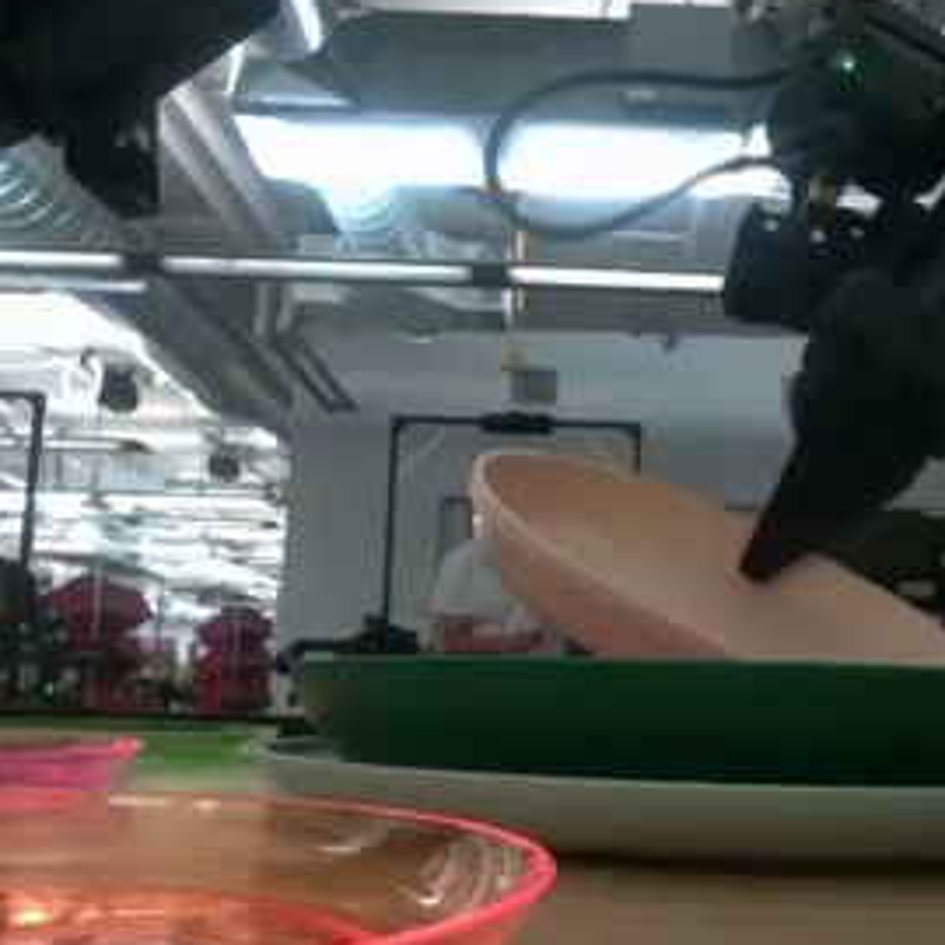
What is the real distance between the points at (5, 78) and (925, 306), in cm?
29.3
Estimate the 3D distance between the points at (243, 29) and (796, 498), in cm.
24.8
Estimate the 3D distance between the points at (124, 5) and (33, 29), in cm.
2.6
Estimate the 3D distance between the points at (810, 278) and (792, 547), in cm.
10.4
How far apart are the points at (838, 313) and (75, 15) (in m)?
0.241
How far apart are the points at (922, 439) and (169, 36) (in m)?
0.331
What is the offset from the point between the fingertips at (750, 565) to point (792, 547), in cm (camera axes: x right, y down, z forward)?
1.5, -0.7, -0.9
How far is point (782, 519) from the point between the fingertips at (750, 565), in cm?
2.3
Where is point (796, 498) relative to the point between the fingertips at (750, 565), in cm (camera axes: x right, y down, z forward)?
1.6, -2.6, -1.2
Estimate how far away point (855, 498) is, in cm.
43.6
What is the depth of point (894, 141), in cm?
44.7
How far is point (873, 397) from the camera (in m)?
0.422
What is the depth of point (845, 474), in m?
0.440
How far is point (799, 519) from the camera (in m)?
0.444
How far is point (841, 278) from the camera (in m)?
0.368
